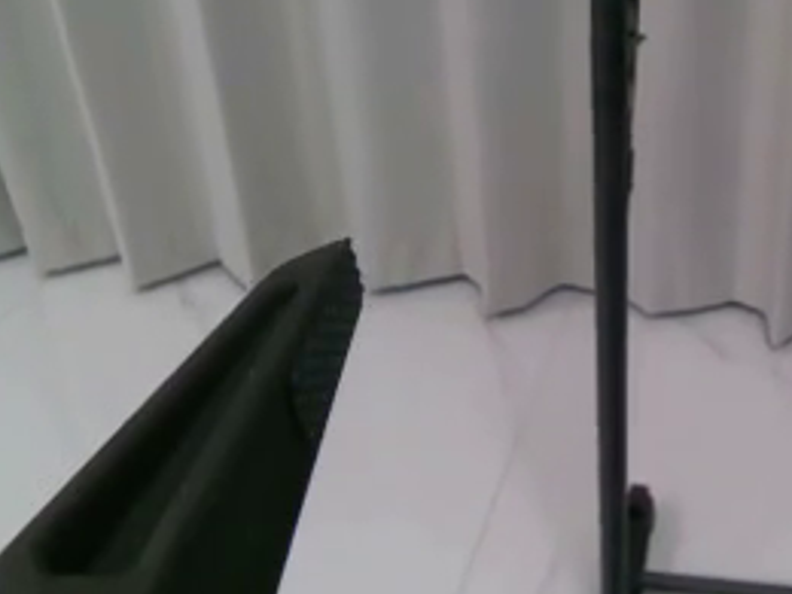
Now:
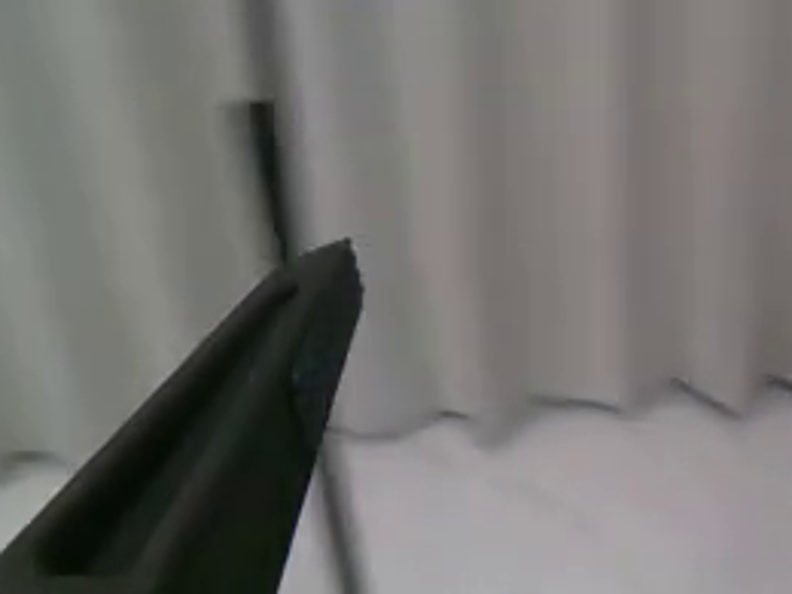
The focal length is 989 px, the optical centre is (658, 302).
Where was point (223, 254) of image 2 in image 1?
[540, 88]
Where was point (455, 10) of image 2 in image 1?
out of view
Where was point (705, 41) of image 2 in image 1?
out of view
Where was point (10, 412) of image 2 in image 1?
[319, 220]
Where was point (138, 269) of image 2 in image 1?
[455, 90]
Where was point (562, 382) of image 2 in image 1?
out of view
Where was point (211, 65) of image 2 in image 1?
out of view
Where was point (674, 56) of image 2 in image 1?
out of view
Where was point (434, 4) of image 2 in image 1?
out of view
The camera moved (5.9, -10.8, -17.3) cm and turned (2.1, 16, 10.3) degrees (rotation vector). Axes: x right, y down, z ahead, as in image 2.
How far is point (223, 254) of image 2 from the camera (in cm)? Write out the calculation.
Same point in image 1: (540, 88)
Lens distortion: small
With the camera's turn undone = (540, 88) rotated by (-2.1, -16, -10.3) degrees = (208, 162)
Parallax in y = 162 - 254 = -92 px
Pixels from centre = 162 - 302 = -140 px
Depth = (focal length * move down - pixels from centre * move ahead) / parallax = (989 * (-10.8) - (-140) * (-17.3)) / (-92) = (-10681.2 - 2422) / (-92) = -13103.2 / (-92) = 142.4 cm
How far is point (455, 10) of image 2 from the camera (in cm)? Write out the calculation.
Same point in image 1: out of view, so can't triangulate
Depth ~ 130.8 cm
